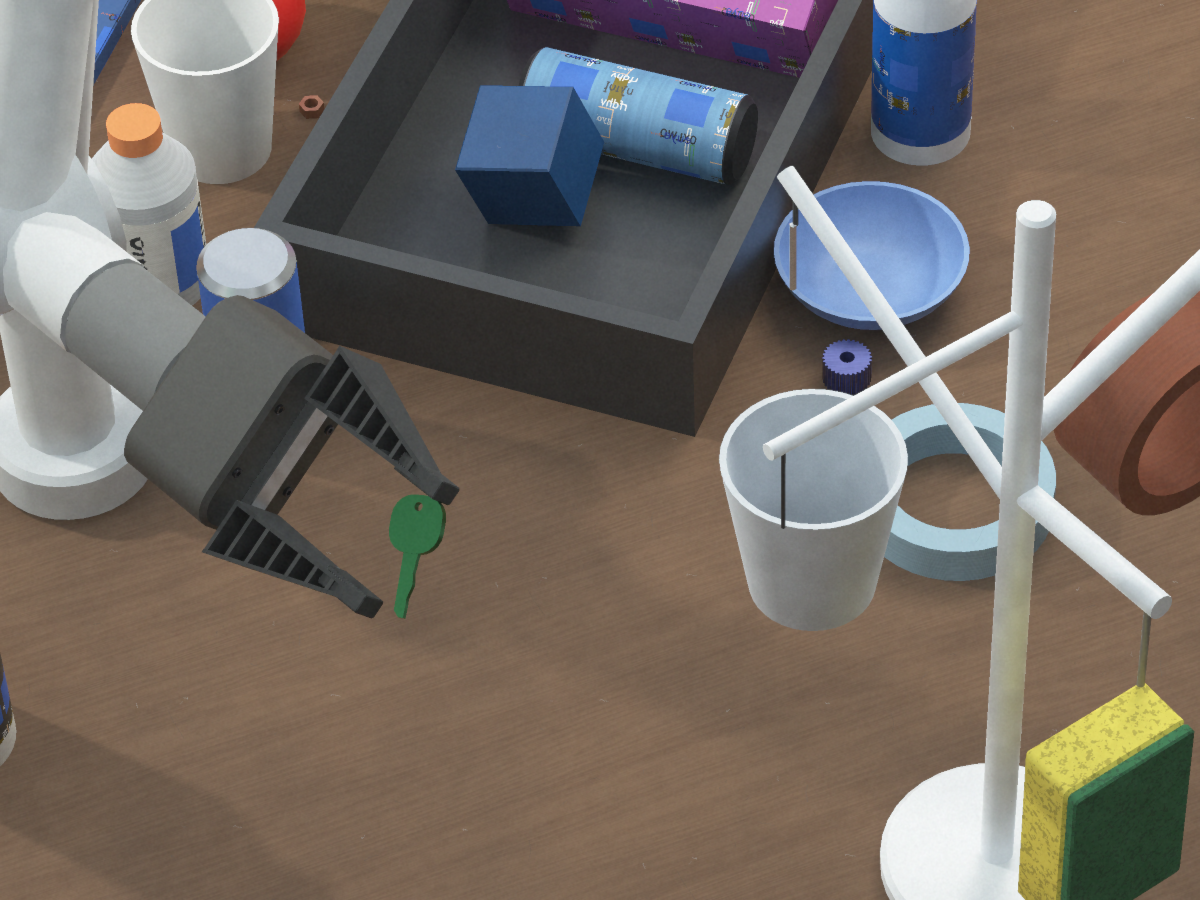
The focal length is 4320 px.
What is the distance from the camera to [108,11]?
2.604 metres

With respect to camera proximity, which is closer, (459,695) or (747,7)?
(459,695)

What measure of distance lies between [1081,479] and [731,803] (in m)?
0.291

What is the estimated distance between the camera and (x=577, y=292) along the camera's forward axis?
2.450 meters

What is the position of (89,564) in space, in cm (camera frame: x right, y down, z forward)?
(-27.6, 6.2, 233.0)

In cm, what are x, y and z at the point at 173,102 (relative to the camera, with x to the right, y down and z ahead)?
(-24.4, -19.9, 246.7)

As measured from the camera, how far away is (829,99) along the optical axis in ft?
8.148

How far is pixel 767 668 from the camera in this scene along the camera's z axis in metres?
2.267

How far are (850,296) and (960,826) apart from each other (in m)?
0.384

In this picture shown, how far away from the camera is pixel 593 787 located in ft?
7.278

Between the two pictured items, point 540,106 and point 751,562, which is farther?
point 540,106

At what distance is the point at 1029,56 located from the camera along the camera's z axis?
2573 millimetres

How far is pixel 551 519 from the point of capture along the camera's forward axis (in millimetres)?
2341

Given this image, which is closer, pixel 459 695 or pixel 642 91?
pixel 459 695

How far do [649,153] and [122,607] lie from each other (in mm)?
421

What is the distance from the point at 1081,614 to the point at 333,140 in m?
0.507

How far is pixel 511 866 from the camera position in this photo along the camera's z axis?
2.187 metres
